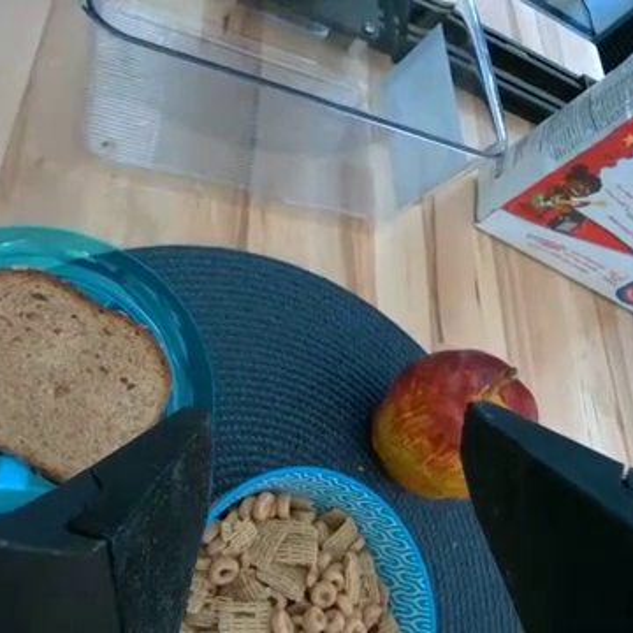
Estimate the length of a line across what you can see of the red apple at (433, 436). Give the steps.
Real size: about 8.7 cm
Edge pixels: (394, 482), (501, 358)
Size in the image = sqrt((501 - 394)^2 + (482 - 358)^2) = 164 px
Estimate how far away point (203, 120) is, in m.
0.307
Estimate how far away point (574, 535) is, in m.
0.073
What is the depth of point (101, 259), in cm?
28.2
